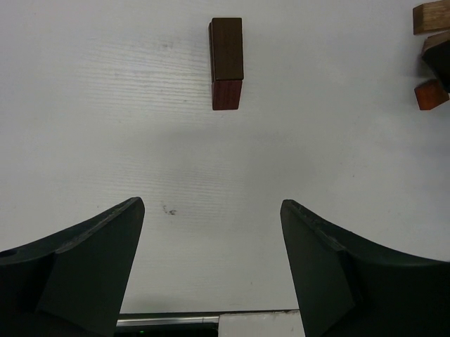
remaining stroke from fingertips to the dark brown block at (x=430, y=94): 203 mm
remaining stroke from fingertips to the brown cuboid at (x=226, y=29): 198 mm
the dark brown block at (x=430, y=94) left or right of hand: right
